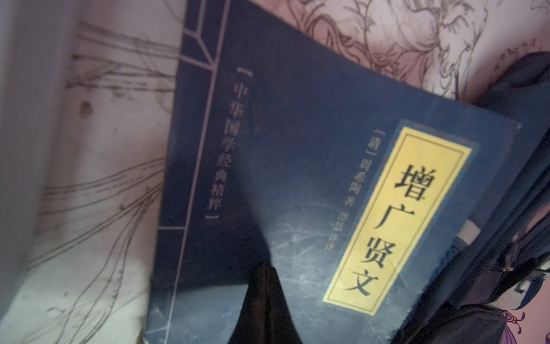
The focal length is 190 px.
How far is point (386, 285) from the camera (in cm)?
11.2
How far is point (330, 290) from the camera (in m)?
0.106
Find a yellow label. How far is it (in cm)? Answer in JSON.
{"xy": [426, 160], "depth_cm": 8.6}
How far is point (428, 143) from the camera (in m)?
0.084
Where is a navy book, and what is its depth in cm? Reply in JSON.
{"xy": [331, 171], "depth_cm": 8.4}
